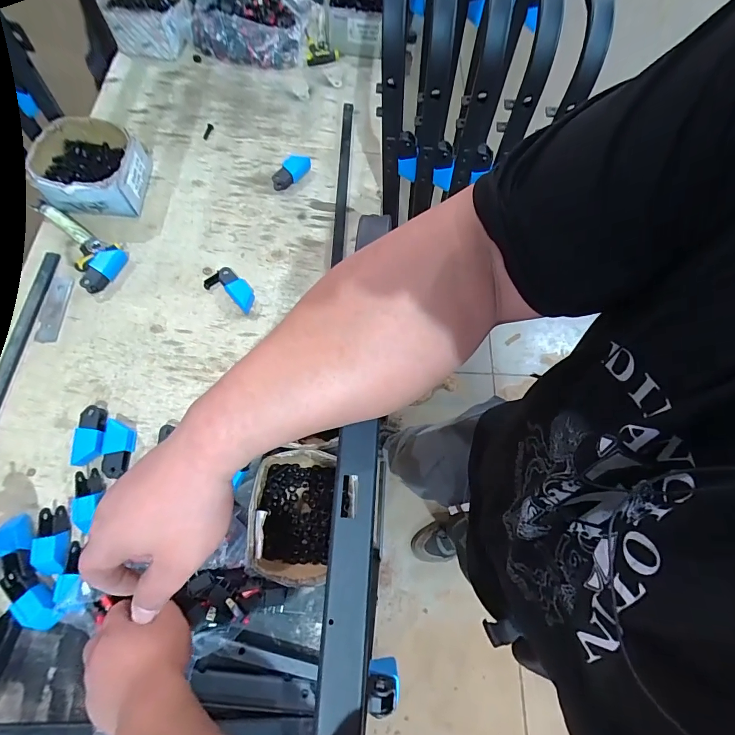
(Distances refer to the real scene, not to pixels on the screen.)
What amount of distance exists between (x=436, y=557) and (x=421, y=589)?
0.116 m

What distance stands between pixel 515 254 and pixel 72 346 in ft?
2.410

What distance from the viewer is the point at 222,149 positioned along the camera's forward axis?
88.6 cm

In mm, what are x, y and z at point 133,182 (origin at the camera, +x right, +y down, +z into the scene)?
(-460, -364, 746)

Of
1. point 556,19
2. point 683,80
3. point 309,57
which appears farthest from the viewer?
point 309,57

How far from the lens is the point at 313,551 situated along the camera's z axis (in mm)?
538

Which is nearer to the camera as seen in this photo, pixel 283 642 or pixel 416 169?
pixel 283 642

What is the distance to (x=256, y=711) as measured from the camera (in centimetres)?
48.1

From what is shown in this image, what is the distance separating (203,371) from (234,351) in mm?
62

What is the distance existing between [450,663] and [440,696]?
0.091m

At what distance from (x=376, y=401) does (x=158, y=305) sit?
59.9 cm

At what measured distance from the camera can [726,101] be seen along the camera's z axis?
14.8 cm

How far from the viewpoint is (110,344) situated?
25.83 inches

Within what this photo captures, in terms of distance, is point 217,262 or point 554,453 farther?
point 217,262

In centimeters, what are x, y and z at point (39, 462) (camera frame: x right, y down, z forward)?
(-50.2, 14.5, 58.0)

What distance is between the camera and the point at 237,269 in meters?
0.724

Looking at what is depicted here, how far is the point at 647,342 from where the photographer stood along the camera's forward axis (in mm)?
203

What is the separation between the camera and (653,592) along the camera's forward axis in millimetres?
195

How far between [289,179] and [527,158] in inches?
28.08

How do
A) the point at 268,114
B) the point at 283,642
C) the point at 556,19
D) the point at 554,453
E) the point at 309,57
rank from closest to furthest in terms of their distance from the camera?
the point at 554,453 < the point at 556,19 < the point at 283,642 < the point at 268,114 < the point at 309,57

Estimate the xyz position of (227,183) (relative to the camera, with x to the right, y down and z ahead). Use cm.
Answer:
(-30.7, -40.3, 83.0)

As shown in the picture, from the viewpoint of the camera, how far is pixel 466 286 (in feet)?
0.787

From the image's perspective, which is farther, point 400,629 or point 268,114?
point 400,629
